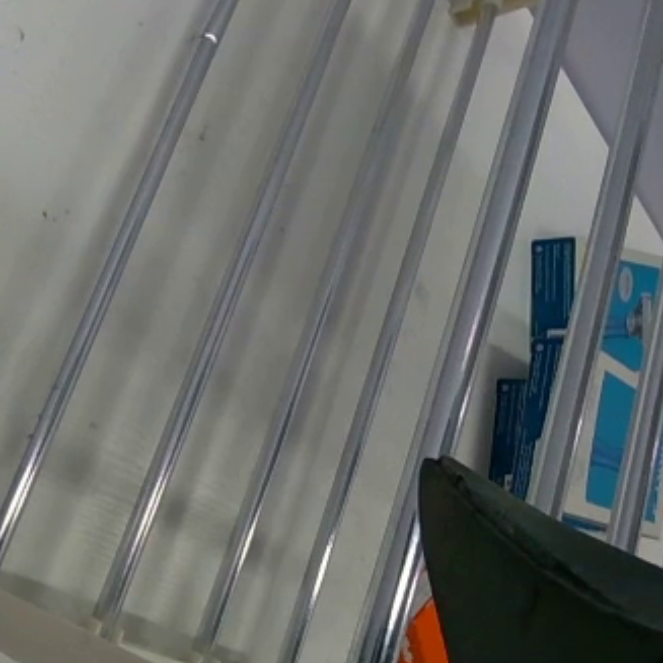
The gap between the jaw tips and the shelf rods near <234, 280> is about 0.25 meters.
